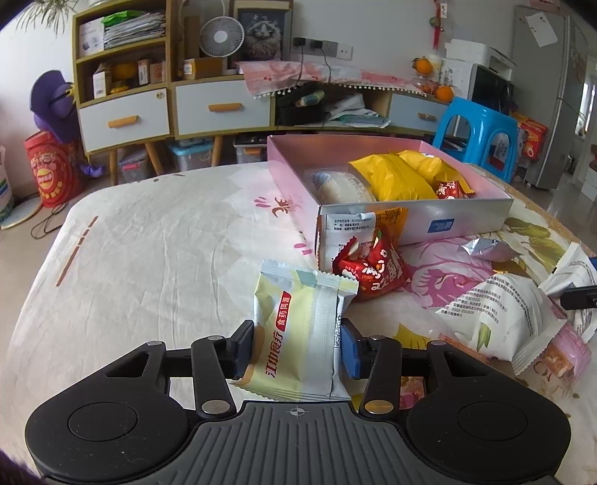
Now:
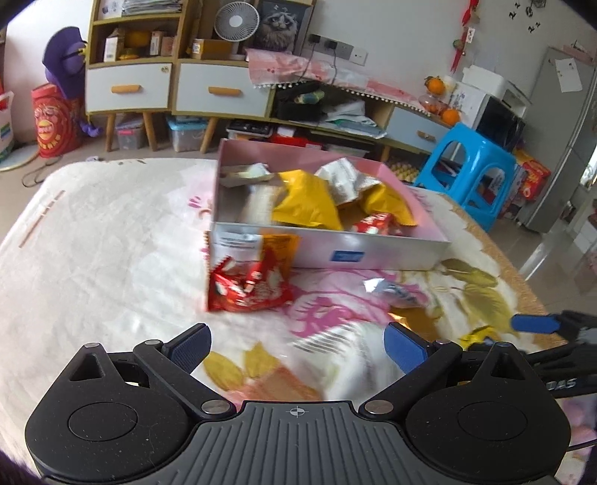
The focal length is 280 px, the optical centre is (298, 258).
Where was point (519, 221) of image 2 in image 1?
[528, 182]
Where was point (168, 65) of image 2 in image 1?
[163, 91]
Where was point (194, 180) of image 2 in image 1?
[247, 183]
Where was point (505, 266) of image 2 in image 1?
[549, 218]
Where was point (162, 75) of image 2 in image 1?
[159, 101]
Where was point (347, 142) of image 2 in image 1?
hidden
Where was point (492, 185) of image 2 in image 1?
[497, 153]
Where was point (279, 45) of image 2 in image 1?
[267, 54]
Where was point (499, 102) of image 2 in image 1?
[486, 69]
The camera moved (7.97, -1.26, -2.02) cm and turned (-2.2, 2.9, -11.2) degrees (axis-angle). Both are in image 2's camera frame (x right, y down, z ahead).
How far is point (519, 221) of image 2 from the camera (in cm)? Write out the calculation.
Match in image 1: (528, 182)
Lens distortion: too large to triangulate
Depth ≈ 161.4 cm
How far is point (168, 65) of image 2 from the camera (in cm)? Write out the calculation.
Match in image 1: (163, 91)
Lens distortion: too large to triangulate
Depth ≈ 74.9 cm
